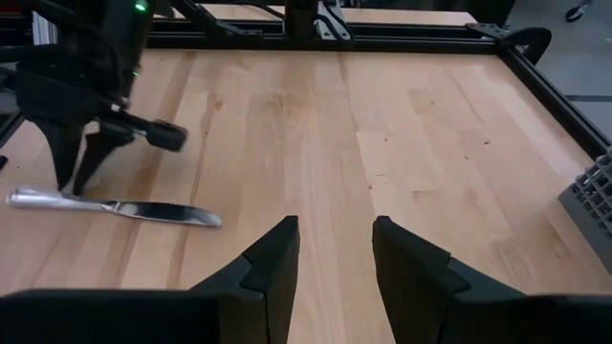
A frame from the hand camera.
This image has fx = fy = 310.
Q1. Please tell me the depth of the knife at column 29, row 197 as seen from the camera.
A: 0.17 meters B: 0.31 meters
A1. B

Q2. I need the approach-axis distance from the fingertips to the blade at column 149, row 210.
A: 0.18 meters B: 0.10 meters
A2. A

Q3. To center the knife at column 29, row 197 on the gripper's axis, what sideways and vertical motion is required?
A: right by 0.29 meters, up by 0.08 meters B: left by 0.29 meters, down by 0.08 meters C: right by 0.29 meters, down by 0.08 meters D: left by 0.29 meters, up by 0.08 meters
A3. B

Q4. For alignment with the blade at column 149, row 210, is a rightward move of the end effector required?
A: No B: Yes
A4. A

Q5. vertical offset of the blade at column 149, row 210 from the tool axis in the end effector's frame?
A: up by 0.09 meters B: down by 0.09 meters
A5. B

